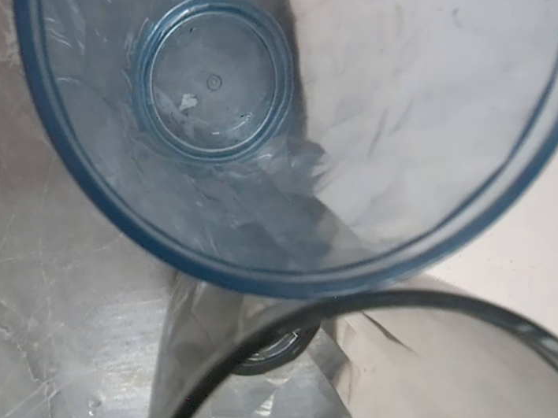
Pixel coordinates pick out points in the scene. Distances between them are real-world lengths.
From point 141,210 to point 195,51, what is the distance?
0.475 ft

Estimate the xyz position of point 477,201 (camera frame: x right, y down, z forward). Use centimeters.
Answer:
(2.8, -0.1, 9.0)

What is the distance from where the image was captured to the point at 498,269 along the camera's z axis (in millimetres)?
245

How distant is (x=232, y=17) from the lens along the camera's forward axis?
0.208m

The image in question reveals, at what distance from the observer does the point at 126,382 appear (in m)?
0.219

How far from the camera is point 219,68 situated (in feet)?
0.692

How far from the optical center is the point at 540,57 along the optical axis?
9.3 centimetres

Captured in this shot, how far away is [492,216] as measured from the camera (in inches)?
3.54

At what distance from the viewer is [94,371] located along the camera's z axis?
21.5 cm

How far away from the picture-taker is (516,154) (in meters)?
0.091

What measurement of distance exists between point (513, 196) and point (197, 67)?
145 millimetres

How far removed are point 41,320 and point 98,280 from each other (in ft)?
0.098

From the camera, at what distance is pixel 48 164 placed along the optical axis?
0.200 meters

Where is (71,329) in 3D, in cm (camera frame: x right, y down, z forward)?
(-8.9, 4.8, 21.0)

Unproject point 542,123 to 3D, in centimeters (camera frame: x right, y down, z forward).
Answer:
(3.7, -1.2, 9.0)

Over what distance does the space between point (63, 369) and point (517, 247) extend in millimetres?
194
